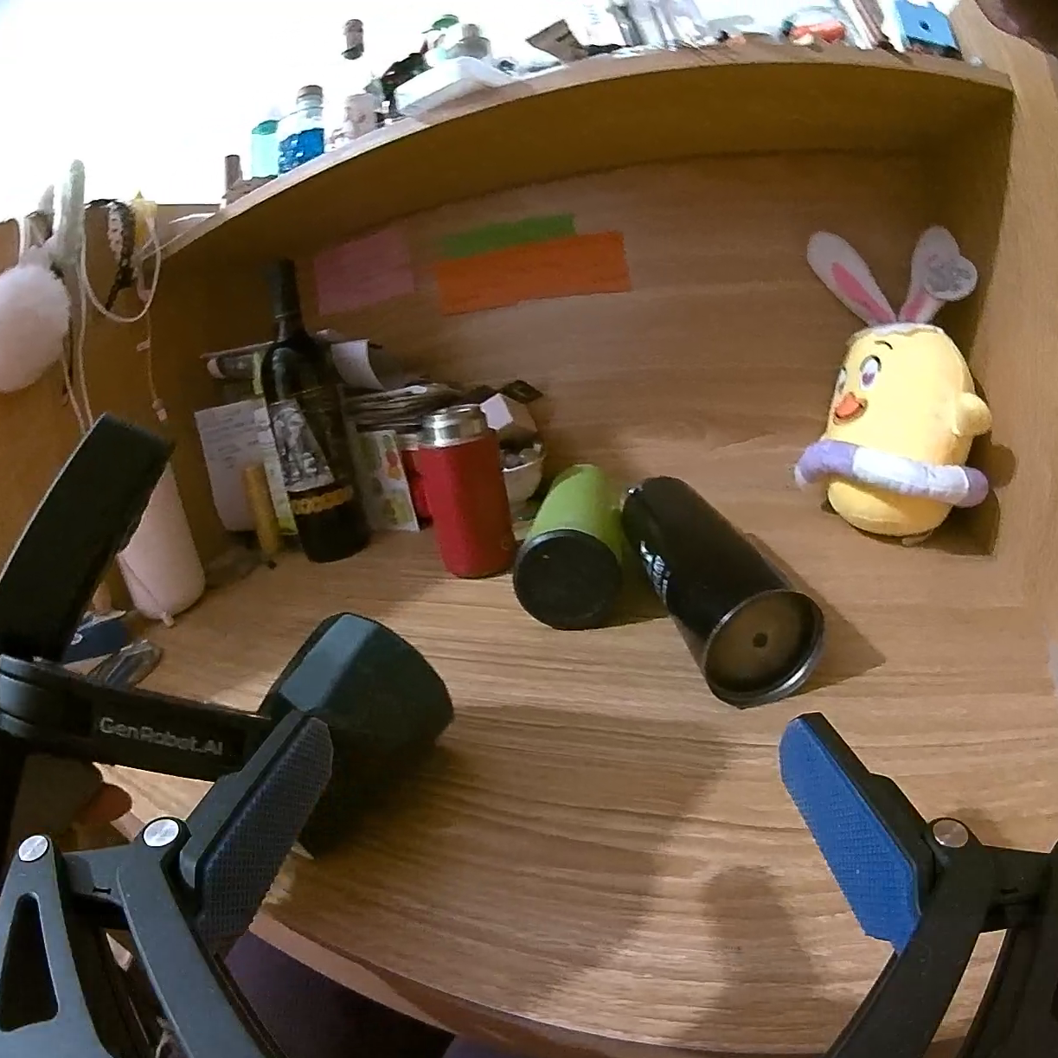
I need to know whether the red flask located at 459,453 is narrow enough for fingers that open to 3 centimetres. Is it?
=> No
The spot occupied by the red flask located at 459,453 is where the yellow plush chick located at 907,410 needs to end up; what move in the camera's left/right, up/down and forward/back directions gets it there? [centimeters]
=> Left 32.4 centimetres, then down 3.2 centimetres, then forward 6.1 centimetres
